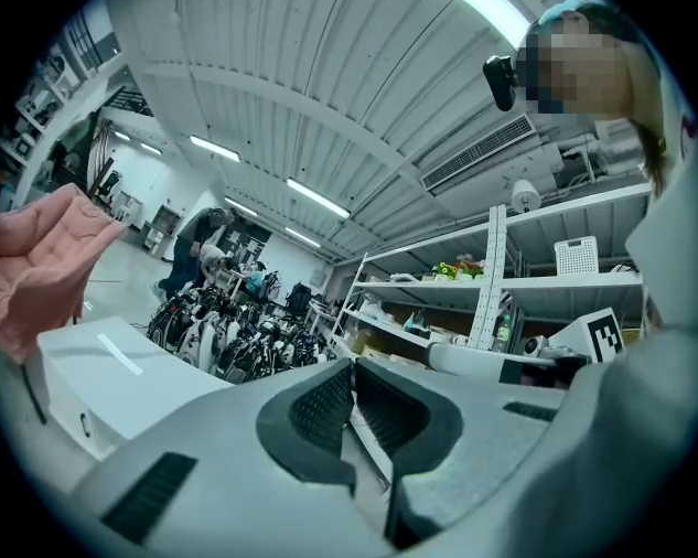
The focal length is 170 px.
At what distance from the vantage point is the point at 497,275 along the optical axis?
0.736 meters

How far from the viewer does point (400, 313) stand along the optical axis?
2.188 meters

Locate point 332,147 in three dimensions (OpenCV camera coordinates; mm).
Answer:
(-226, -1818, 1931)

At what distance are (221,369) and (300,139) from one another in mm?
2911

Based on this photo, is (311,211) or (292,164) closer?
(292,164)

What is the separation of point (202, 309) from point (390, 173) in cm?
254.5

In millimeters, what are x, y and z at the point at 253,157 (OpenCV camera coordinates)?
(-1914, -2431, 2598)

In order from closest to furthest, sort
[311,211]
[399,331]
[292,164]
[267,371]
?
[267,371] → [399,331] → [292,164] → [311,211]

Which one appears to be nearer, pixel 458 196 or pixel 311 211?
pixel 458 196

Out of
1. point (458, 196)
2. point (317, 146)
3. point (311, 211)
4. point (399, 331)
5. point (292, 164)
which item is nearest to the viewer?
point (399, 331)

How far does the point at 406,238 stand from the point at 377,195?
101.0cm

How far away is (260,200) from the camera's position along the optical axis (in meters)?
4.343

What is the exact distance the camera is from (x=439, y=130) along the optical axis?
3.677ft

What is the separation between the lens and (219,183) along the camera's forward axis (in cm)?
376.8

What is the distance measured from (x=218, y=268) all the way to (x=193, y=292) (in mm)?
817

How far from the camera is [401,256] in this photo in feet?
6.287

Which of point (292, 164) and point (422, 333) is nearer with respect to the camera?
point (422, 333)

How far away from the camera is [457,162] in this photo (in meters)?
1.223

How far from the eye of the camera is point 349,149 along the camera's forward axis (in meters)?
1.885

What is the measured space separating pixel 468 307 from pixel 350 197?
2.620 metres

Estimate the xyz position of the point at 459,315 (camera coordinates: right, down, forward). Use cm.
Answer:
(106.1, 36.0, 142.4)

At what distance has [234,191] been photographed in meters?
4.199

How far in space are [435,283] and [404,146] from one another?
160.7 centimetres
